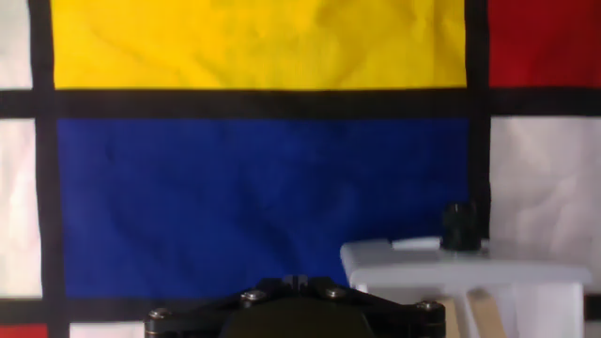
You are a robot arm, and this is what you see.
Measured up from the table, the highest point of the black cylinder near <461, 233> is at 0.073 m.
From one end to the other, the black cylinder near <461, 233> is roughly 0.035 m.
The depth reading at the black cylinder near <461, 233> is 0.309 m.
